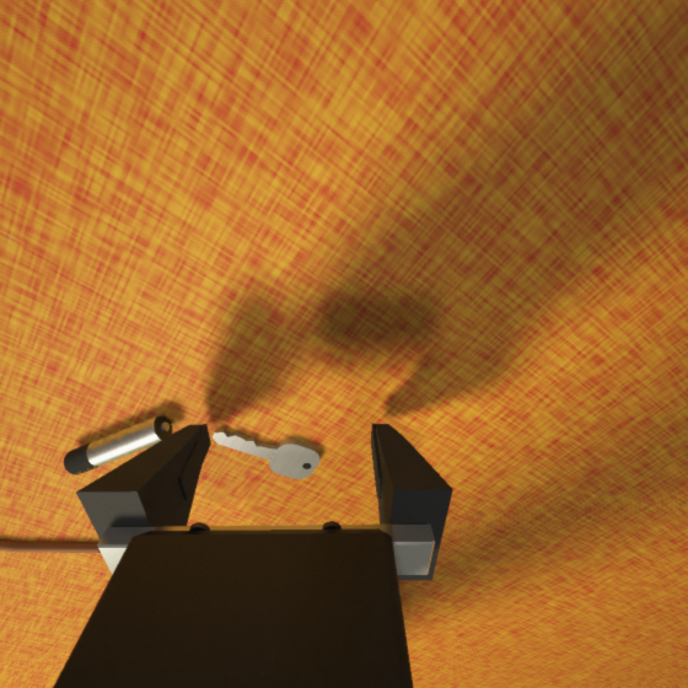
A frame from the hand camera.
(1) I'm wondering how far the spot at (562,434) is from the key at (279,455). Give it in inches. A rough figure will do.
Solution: ~5 inches
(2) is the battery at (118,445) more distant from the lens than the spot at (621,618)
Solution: no
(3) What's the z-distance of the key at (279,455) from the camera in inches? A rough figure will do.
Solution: ~6 inches
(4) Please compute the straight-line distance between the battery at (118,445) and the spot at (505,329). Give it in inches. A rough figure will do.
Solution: ~6 inches
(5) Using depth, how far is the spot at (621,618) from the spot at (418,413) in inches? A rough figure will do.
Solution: ~10 inches
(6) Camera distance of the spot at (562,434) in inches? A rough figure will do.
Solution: ~6 inches
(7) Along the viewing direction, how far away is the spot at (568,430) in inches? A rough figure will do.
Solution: ~6 inches
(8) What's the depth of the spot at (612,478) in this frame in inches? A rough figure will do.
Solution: ~7 inches
